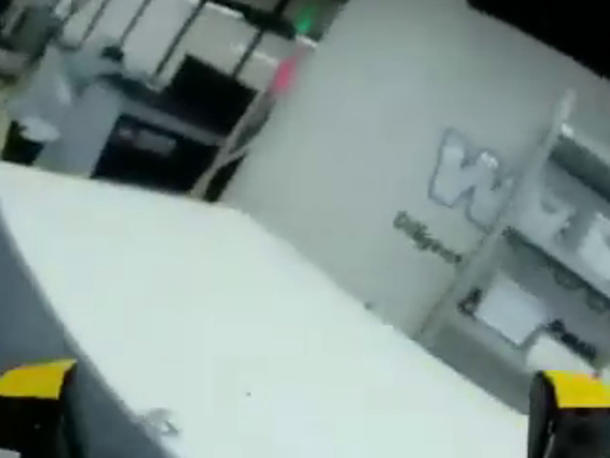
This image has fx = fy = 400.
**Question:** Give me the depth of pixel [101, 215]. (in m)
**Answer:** Around 0.553 m

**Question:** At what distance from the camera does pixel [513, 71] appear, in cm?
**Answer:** Around 231.6 cm

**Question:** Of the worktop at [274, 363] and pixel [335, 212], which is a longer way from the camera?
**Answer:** Pixel [335, 212]

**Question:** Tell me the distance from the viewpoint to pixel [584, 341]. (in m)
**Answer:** Around 2.074 m

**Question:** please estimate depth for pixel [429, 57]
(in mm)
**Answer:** Around 2496 mm

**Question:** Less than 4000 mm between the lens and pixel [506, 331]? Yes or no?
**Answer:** Yes

